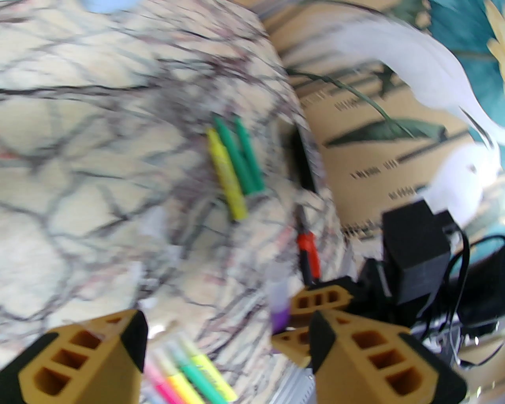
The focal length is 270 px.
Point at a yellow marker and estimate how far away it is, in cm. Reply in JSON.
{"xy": [219, 156], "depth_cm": 31.4}
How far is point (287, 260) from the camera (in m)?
0.41
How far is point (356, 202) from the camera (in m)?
0.68
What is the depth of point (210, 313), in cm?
26.3
